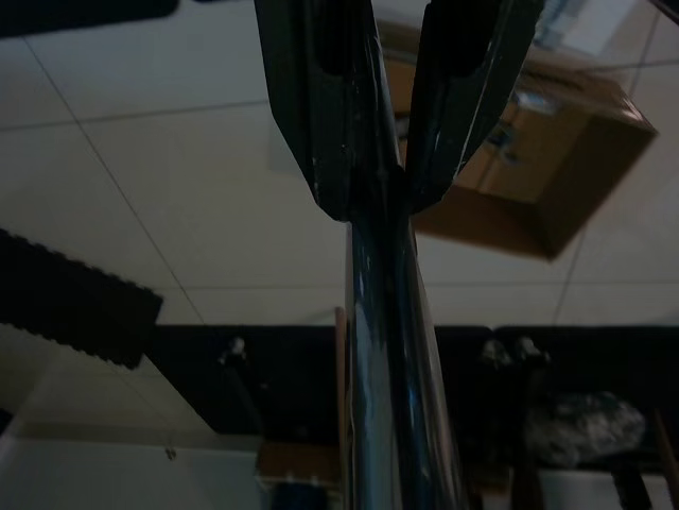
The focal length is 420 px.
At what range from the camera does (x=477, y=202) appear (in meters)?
0.797

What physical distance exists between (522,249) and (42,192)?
102.8cm

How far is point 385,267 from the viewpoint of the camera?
3.26 inches

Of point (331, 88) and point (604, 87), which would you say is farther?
point (604, 87)

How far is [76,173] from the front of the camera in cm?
90.3

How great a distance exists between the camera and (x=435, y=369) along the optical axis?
0.078m

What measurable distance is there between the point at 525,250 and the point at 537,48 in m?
0.323

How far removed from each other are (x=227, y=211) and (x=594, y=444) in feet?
4.264

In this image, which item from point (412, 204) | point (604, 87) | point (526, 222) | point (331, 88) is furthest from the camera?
point (526, 222)

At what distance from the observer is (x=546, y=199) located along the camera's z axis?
79.5cm

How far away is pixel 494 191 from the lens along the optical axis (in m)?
0.814

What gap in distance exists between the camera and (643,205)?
82.2 cm

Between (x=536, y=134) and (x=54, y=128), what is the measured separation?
3.033ft

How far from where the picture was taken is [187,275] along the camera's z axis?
1.107m

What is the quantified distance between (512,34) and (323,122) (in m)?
0.032

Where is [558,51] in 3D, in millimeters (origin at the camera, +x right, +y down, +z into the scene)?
(334, -320, 637)

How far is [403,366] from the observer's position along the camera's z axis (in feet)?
0.244

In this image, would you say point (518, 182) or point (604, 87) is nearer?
point (604, 87)

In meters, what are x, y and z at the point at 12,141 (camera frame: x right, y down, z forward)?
(-0.684, -0.248, 0.867)

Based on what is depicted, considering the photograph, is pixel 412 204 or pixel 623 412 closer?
pixel 412 204

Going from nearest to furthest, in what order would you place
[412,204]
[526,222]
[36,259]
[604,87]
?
[412,204] < [604,87] < [526,222] < [36,259]

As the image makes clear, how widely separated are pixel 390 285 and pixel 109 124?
0.917 m

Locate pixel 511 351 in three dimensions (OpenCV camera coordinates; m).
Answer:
(0.475, 0.250, 1.158)
